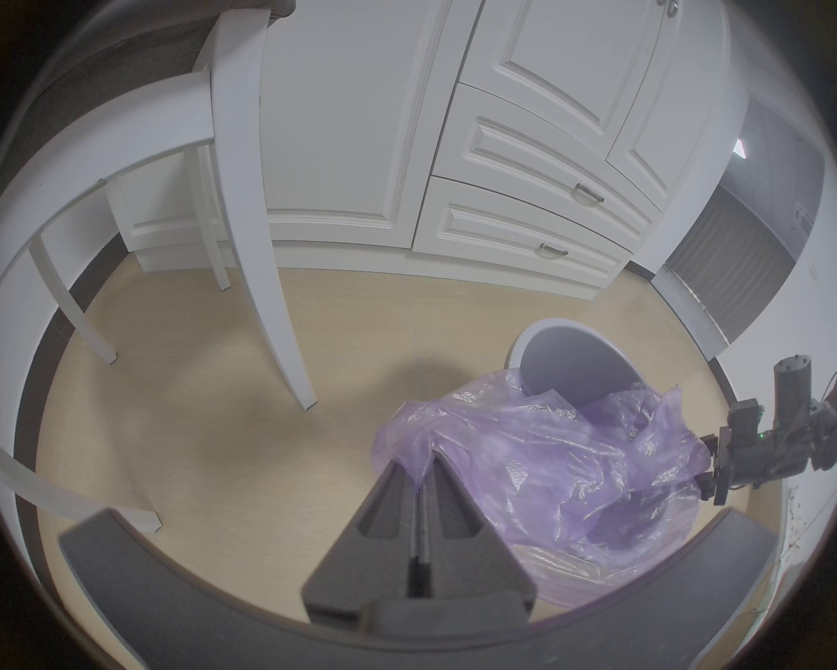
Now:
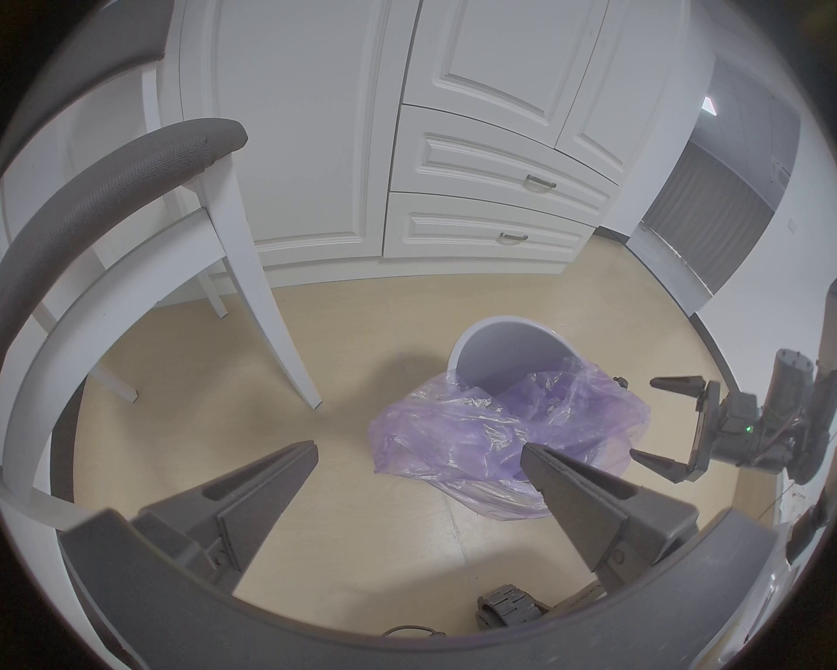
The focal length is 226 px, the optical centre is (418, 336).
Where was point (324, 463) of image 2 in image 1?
[308, 478]
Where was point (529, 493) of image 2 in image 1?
[601, 562]
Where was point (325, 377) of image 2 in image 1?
[325, 373]
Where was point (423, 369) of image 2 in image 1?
[444, 381]
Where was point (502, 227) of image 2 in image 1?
[544, 237]
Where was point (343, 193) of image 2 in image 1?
[380, 168]
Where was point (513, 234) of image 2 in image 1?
[554, 247]
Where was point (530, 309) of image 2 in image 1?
hidden
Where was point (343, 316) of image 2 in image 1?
[358, 308]
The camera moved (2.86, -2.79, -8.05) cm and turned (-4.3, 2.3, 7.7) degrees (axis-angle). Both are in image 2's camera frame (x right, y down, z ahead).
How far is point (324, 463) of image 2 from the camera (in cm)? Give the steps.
In image 1: (308, 478)
Lens distortion: too large to triangulate
Estimated depth ≈ 35.3 cm
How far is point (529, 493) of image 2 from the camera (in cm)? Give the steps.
In image 1: (601, 562)
Lens distortion: too large to triangulate
Estimated depth ≈ 16.9 cm
